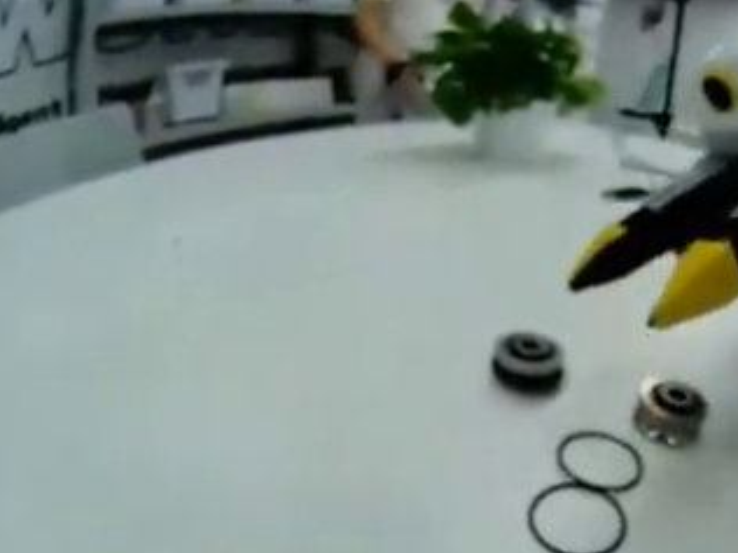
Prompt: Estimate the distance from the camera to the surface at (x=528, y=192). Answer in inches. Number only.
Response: 27.2

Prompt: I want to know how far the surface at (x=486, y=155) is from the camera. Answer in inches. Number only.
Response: 36.8

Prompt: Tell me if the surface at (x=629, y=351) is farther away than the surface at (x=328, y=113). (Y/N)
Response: N

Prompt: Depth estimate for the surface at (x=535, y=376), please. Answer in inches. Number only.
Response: 10.1

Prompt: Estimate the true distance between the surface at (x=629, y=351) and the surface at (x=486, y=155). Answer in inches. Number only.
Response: 27.6

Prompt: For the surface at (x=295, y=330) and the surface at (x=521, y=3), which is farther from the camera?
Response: surface at (x=521, y=3)

